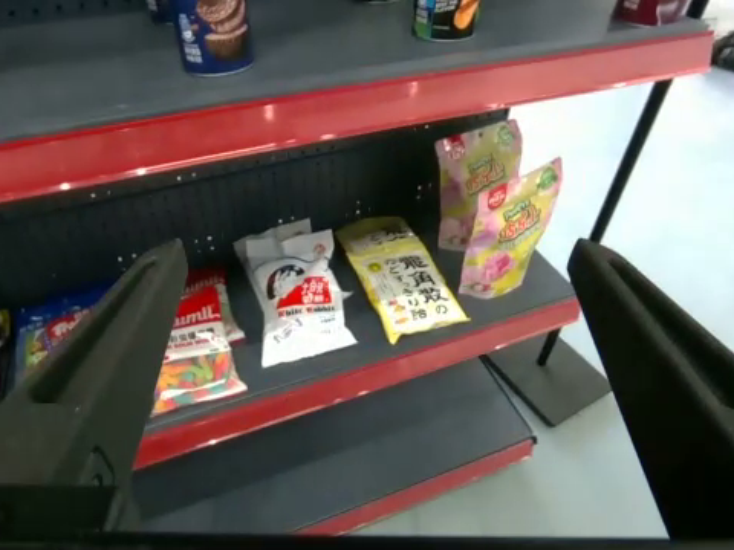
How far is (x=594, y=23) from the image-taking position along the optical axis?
541 mm

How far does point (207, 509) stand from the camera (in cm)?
100.6

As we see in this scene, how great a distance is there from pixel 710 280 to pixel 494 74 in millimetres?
1805

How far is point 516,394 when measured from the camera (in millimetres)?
1432

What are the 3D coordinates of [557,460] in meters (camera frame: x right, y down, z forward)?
(0.471, 0.464, 1.272)

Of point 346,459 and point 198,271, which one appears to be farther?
point 346,459

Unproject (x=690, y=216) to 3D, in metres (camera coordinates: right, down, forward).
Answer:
(1.305, -0.238, 2.096)

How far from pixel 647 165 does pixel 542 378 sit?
1366 millimetres

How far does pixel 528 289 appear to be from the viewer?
89.1 cm

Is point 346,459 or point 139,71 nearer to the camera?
point 139,71

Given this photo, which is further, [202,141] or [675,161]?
[675,161]

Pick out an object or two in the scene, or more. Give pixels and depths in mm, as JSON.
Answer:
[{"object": "yellow bag", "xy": [405, 275], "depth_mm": 855}, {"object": "white snack bag", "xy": [292, 298], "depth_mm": 764}]

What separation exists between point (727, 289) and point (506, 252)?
1484 millimetres

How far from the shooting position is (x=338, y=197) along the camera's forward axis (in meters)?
0.91

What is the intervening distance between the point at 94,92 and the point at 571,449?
4.280 ft

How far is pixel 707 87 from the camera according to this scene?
2679mm

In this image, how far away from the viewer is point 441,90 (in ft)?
1.49

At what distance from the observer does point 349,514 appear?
1037 mm
